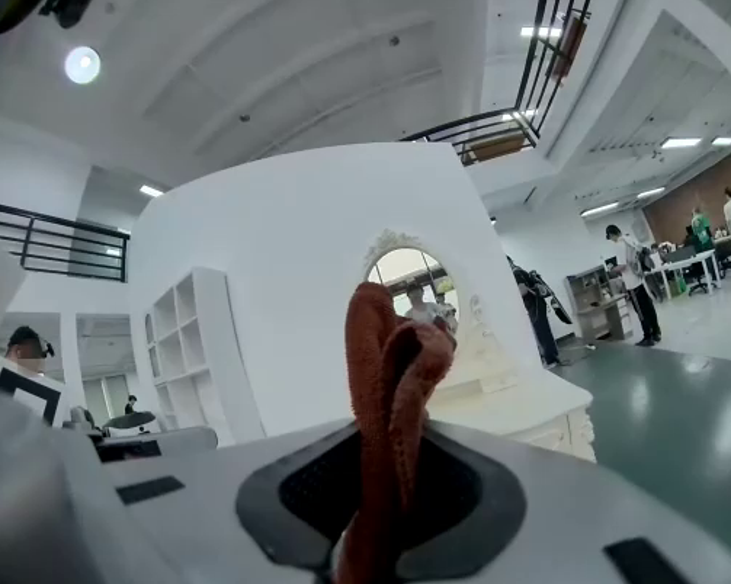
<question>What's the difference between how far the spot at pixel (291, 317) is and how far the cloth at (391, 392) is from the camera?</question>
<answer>About 44.5 inches.</answer>
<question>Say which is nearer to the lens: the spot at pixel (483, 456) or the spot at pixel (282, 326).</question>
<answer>The spot at pixel (483, 456).</answer>
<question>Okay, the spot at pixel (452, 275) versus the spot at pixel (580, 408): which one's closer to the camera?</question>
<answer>The spot at pixel (580, 408).</answer>
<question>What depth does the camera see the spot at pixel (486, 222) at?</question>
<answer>About 37.7 inches.</answer>
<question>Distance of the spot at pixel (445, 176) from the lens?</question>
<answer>About 41.2 inches.</answer>
